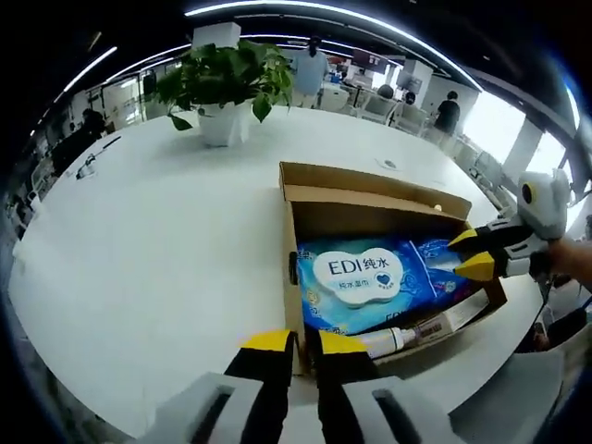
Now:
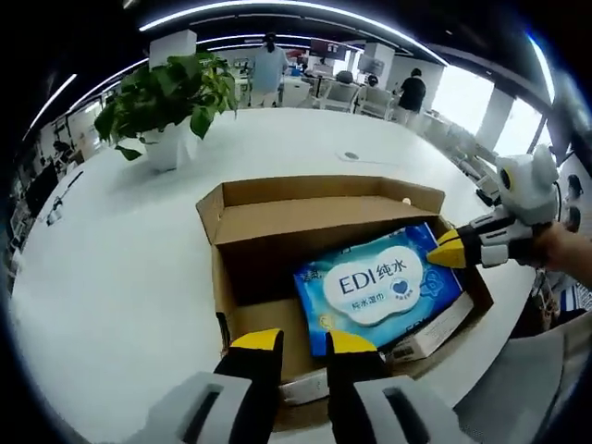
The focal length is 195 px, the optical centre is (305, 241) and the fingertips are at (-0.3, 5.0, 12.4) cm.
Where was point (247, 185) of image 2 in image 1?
[305, 168]
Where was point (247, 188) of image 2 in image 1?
[304, 170]
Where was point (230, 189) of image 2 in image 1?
[289, 168]
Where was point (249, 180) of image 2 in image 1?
[307, 165]
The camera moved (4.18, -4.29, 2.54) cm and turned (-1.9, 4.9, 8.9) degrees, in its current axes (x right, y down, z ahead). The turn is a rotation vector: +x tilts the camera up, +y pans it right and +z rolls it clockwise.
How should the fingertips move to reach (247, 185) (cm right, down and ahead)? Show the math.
In image 1: (305, 168)
Lens distortion: too large to triangulate
Depth by eye ≈ 28.6 cm
Right of the camera ≈ -9.0 cm
Down from the camera ≈ -8.7 cm
Offset = (right, down, depth) - fingertips = (-9.0, -8.7, 28.6) - (-0.3, 5.0, 12.4) = (-8.7, -13.7, 16.2) cm
Between the fingers? no
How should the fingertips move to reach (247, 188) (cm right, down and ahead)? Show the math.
In image 1: (304, 170)
Lens distortion: too large to triangulate
Depth by eye ≈ 28.8 cm
Right of the camera ≈ -9.0 cm
Down from the camera ≈ -8.3 cm
Offset = (right, down, depth) - fingertips = (-9.0, -8.3, 28.8) - (-0.3, 5.0, 12.4) = (-8.7, -13.3, 16.4) cm
Between the fingers? no
